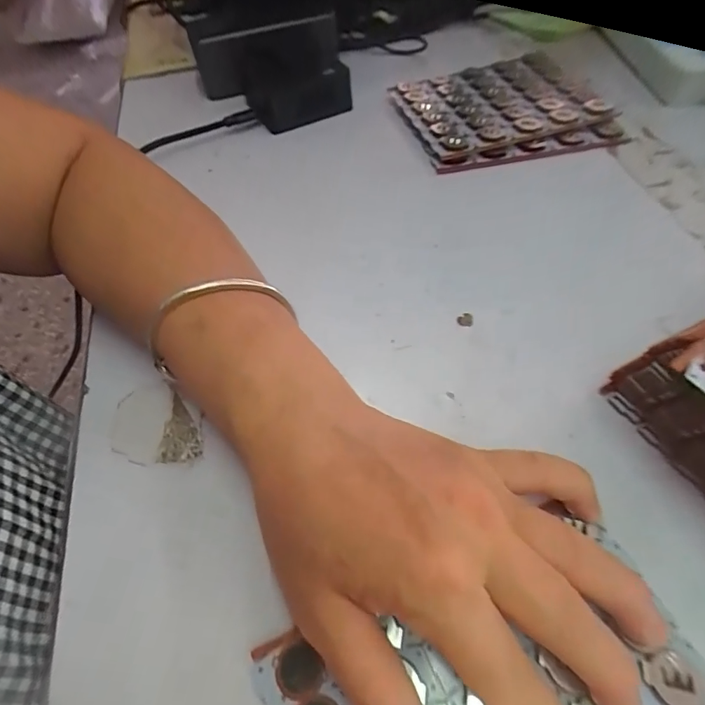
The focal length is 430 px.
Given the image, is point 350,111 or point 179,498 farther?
point 350,111

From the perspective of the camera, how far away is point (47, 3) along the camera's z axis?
1.480m

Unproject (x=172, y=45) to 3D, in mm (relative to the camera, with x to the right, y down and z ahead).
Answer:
(-186, -319, 444)

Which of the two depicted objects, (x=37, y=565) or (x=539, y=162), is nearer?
(x=37, y=565)

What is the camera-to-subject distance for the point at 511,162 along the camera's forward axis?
31.8cm

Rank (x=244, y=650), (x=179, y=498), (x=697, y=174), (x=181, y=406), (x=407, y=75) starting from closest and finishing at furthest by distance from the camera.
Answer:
(x=244, y=650), (x=179, y=498), (x=181, y=406), (x=697, y=174), (x=407, y=75)

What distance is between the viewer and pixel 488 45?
41.7 cm

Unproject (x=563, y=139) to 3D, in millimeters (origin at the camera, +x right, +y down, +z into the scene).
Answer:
(156, -159, 318)

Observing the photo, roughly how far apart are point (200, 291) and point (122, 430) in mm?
89

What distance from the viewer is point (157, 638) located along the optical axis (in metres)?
0.167

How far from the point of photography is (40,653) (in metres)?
0.174

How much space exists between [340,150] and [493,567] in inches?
14.97

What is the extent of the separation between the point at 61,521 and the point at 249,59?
36.9 cm

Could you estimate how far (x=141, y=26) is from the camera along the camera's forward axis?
1.526 feet

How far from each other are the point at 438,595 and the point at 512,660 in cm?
3.4

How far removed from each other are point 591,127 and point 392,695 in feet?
1.216

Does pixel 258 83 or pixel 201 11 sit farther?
pixel 201 11

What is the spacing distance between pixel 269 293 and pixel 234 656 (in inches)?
5.84

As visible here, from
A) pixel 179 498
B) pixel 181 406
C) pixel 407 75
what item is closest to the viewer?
pixel 179 498

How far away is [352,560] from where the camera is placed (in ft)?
0.429

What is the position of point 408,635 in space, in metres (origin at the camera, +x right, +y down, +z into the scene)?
(0.021, 0.108, 0.163)

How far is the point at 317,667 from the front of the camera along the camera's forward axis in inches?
6.25

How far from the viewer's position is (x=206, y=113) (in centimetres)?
47.0
